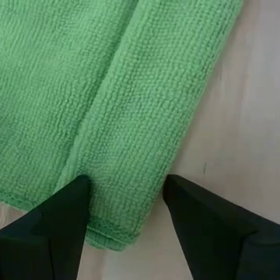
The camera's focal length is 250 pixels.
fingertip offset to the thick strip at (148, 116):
Right 0.7 cm, up 3.1 cm, back 0.0 cm
